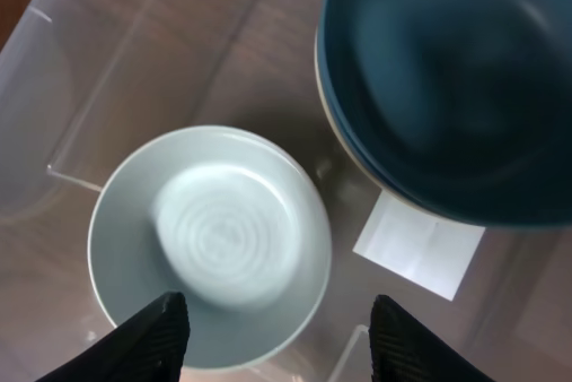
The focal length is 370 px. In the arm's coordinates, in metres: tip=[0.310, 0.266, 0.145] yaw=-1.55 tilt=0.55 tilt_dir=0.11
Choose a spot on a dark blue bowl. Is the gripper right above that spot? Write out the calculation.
Dark blue bowl: at (546, 175)
Spot straight below the gripper: (286, 271)
Gap right in the image ~ 0.140 m
Gap up in the image ~ 0.055 m
Image right, in the arm's axes = (cos(yaw), sin(yaw)) = (cos(-1.55), sin(-1.55)) = (0.021, -1.000)
Image up, in the arm's axes = (-sin(yaw), cos(yaw)) = (1.000, 0.021)
Move = gap right * image right + gap up * image up = 0.140 * (0.021, -1.000) + 0.055 * (1.000, 0.021) = (0.058, -0.139) m
Goal = tip + move = (0.310, 0.266) + (0.058, -0.139) = (0.368, 0.127) m
Length of the move = sqrt(0.058**2 + (-0.139)**2) = 0.151 m
Lined up (within 0.02 m)? 0.151 >= 0.02, so no
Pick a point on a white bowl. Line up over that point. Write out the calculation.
White bowl: at (211, 228)
Spot straight below the gripper: (286, 271)
Gap right in the image ~ -0.046 m
Gap up in the image ~ 0.026 m
Image right, in the arm's axes = (cos(yaw), sin(yaw)) = (cos(-1.55), sin(-1.55)) = (0.021, -1.000)
Image up, in the arm's axes = (-sin(yaw), cos(yaw)) = (1.000, 0.021)
Move = gap right * image right + gap up * image up = -0.046 * (0.021, -1.000) + 0.026 * (1.000, 0.021) = (0.025, 0.047) m
Goal = tip + move = (0.310, 0.266) + (0.025, 0.047) = (0.335, 0.313) m
Length of the move = sqrt(0.025**2 + 0.047**2) = 0.053 m
Lined up before moving (within 0.02 m)? 0.053 >= 0.02, so no
